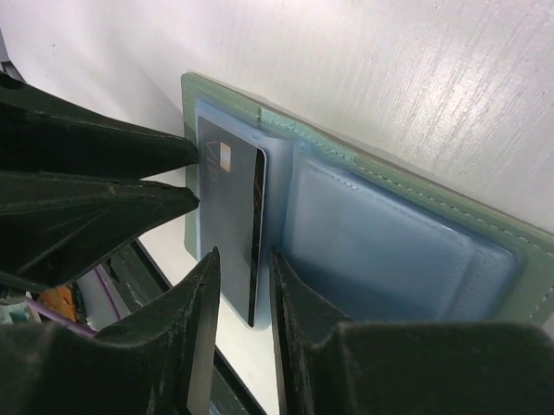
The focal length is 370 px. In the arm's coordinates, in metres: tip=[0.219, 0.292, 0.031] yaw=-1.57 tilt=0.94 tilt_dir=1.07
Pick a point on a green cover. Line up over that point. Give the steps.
Green cover: pixel (528, 303)
Going straight down, the gripper lands at: (252, 256)
Offset right in the picture ≈ 0.090 m
Offset up in the picture ≈ 0.028 m (measured parallel to the ground, though from here the point appears below the landing spot)
Picture right, in the arm's axes = (cos(yaw), sin(yaw)) = (cos(-1.57), sin(-1.57)) = (0.001, -1.000)
Picture up, in the arm's axes = (-sin(yaw), cos(yaw)) = (1.000, 0.001)
Move = offset right · picture right + offset up · picture up = 0.090 · (0.001, -1.000) + 0.028 · (1.000, 0.001) = (0.028, -0.090) m
Goal = tip + move = (0.219, 0.292) + (0.028, -0.090) = (0.247, 0.202) m
Distance to move = √(0.028² + (-0.090)²) = 0.094 m
Lined up before the move (within 0.02 m)? 0.094 ≥ 0.02, so no
